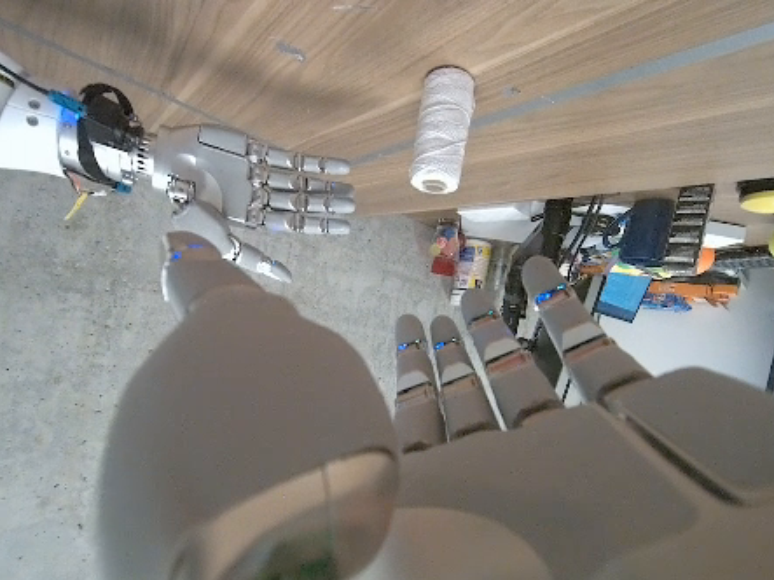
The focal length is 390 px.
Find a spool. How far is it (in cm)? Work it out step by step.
Pixel: (449, 84)
Edge pixels: (419, 126), (467, 134)
Size in pixels = √((467 - 419)² + (134 - 126)²) = 49 px
Actual size ≈ 4.7 cm
Depth = focal length × actual size / size in pixels = 390 × 4.7 / 49 = 37.4 cm
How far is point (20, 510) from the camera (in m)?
0.694
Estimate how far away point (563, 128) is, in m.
0.437
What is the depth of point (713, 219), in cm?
73.4
